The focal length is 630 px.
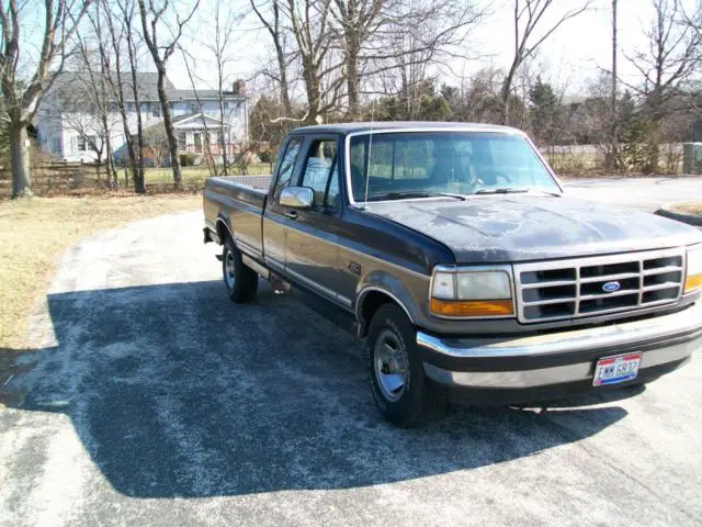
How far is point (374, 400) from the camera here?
14.5 feet

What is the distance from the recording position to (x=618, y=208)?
4.63 metres

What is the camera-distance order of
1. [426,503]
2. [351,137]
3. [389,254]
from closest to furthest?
[426,503] → [389,254] → [351,137]

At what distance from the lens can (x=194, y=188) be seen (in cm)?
2692

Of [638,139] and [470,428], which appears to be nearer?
[470,428]

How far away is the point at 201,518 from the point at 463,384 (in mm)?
1545

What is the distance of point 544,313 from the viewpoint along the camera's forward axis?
11.5 ft

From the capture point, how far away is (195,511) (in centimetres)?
327

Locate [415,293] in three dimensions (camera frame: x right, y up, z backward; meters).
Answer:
(0.38, -0.18, -3.70)

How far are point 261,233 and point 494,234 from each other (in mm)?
3245

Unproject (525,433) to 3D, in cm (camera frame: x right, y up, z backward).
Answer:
(114, -110, -407)

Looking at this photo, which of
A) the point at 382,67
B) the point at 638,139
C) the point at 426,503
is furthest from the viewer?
the point at 638,139

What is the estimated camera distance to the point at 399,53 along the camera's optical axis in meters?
20.7

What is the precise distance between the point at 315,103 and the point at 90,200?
9.01 meters

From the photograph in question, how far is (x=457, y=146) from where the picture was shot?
5148 millimetres

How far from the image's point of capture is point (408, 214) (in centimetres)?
424

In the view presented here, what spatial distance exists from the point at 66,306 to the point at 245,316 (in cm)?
232

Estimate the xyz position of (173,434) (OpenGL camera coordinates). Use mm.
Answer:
(-1169, -1126, -4137)

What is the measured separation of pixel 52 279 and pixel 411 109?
1850 centimetres

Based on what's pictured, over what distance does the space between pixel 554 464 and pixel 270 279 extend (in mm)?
3404

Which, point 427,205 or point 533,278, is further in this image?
point 427,205

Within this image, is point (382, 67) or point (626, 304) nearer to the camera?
point (626, 304)

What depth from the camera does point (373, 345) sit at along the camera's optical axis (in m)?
4.28
